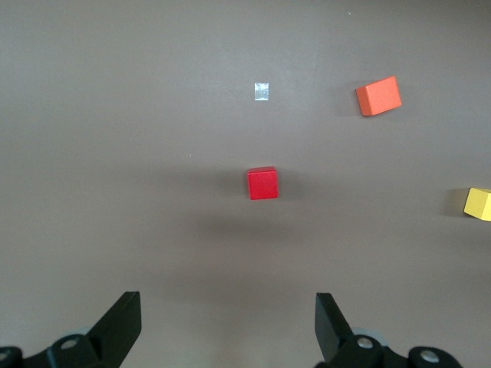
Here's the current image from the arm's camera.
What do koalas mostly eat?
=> Koalas mostly eat eucalyptus leaves.
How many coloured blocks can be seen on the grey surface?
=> There are three coloured blocks.
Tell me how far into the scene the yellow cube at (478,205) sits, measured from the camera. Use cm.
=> 53.3
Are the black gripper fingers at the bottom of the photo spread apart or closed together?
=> The fingers are spread apart.
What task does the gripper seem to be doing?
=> It seems to be getting ready to pick up a coloured block.
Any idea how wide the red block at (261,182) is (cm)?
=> 5.2
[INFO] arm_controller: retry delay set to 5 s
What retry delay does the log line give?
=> The retry delay is 5 s.
